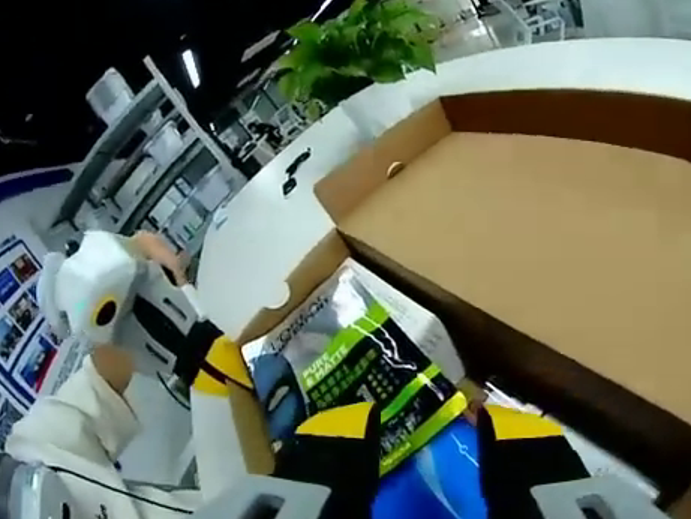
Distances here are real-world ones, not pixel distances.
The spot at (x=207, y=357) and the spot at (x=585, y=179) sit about 30.5 cm from each other.
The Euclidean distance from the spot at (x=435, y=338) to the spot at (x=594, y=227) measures 11.1 cm.
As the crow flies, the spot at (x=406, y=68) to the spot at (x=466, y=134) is 35.5 cm.
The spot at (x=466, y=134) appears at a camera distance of 28.0 cm.
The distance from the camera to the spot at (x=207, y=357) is 23.4 cm.
